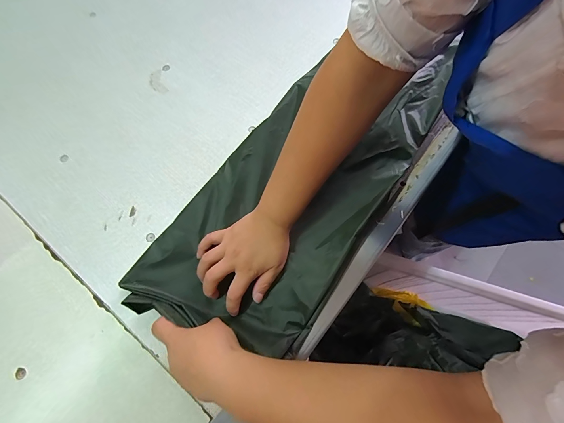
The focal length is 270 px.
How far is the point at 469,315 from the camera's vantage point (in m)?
1.061

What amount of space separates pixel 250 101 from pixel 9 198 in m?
0.426

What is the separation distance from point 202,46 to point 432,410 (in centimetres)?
62.6

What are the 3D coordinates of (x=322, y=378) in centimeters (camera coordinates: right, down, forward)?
(3.5, 14.2, 23.0)

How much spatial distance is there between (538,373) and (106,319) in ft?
1.521

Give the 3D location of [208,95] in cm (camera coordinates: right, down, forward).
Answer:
(-13.4, -21.2, 49.5)

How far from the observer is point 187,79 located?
0.503 metres

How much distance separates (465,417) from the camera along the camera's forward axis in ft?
0.605

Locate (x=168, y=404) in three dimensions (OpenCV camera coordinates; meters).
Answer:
(-0.148, 0.253, 0.355)

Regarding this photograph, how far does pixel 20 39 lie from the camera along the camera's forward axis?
1.759ft

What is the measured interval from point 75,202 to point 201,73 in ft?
1.024

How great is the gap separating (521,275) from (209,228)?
1.438 m

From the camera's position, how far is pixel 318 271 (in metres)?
0.376

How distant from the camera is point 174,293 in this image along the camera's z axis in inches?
14.94

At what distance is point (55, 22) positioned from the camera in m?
0.540

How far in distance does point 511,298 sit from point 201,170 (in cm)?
95.5

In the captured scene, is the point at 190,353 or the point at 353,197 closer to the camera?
the point at 190,353

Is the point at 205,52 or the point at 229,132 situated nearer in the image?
the point at 229,132

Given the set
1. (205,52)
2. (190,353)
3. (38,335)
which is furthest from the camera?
(205,52)

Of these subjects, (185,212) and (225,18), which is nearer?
(185,212)

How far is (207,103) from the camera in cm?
48.9

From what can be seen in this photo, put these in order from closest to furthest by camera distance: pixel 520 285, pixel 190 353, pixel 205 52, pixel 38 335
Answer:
1. pixel 190 353
2. pixel 38 335
3. pixel 205 52
4. pixel 520 285

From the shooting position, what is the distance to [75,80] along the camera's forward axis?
50.1cm
